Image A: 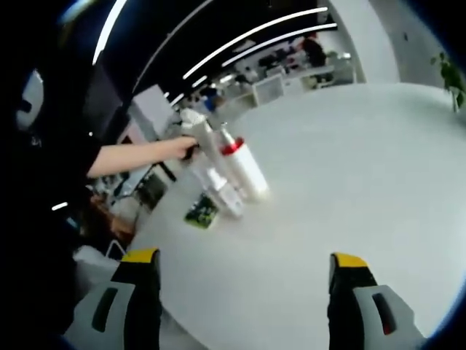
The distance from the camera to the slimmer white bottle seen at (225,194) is 26 centimeters.
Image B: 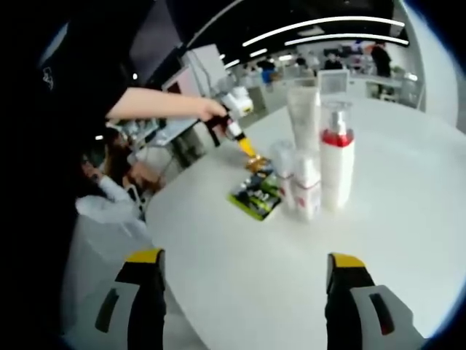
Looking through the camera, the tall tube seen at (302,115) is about 18 centimeters away.
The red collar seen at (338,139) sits 15 centimeters from the camera.
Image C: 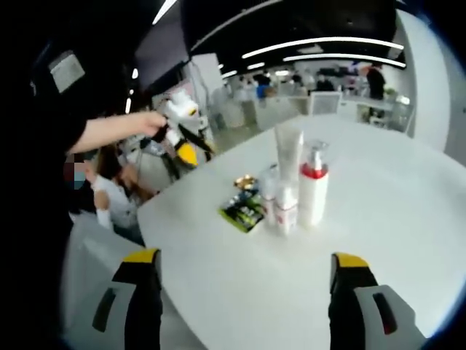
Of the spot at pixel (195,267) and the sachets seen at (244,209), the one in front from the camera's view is the spot at pixel (195,267).
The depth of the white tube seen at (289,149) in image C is 24 centimeters.
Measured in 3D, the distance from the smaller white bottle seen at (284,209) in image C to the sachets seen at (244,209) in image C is 14 centimeters.
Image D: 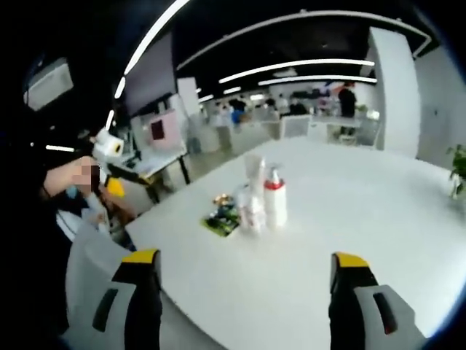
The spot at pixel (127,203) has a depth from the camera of 135 centimeters.
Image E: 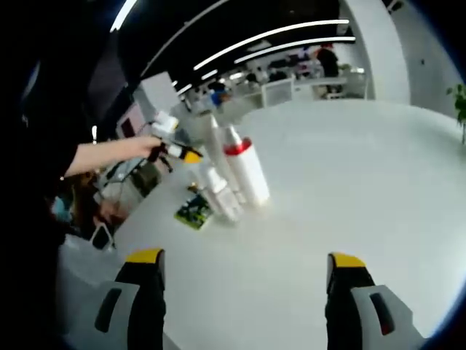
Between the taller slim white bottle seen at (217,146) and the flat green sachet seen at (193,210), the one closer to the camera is the taller slim white bottle.
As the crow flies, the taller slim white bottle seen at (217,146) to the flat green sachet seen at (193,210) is 18 centimeters.
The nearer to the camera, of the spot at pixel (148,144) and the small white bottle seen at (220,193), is the small white bottle seen at (220,193).
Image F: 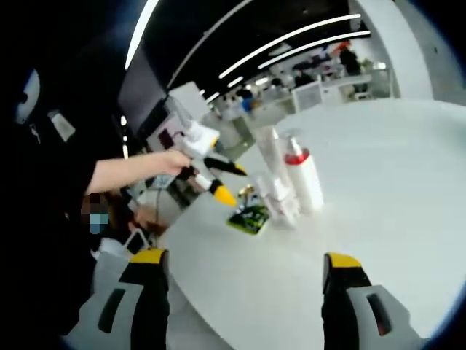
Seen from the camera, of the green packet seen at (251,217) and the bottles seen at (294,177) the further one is the green packet.
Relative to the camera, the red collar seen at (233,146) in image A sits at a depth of 25 centimeters.
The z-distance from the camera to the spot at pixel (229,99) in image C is 340 centimeters.
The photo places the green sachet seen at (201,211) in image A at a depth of 37 centimeters.
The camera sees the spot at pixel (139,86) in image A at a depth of 315 centimeters.
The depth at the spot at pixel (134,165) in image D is 80 centimeters.
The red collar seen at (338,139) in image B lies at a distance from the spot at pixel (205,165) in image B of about 43 centimeters.
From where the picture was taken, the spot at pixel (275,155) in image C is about 56 centimeters away.
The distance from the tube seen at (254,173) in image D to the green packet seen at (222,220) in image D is 18 centimeters.
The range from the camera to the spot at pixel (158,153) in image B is 150 centimeters.
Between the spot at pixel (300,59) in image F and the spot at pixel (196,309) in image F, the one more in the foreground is the spot at pixel (196,309) in image F.
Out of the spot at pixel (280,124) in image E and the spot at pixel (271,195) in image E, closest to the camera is the spot at pixel (271,195) in image E.
